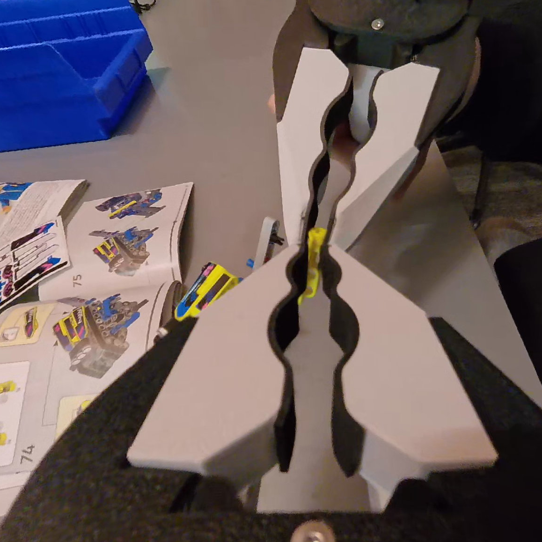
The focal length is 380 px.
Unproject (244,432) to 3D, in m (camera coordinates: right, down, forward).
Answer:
(-0.004, 0.029, 0.068)

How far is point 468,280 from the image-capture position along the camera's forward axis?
0.24 meters

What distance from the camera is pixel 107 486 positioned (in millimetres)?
63

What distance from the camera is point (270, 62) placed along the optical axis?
0.56 m

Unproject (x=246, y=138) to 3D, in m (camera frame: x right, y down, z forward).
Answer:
(-0.022, -0.141, 0.419)

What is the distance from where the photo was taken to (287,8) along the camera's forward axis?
2.471 ft

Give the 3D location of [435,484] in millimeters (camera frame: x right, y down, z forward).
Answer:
(27, 35, 57)

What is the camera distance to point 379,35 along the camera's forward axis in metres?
0.17

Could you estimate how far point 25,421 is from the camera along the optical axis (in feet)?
0.74

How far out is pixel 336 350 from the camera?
22.6cm

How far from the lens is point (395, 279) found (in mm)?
252

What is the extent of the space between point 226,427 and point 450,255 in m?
0.23

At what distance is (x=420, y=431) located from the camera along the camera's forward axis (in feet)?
0.21
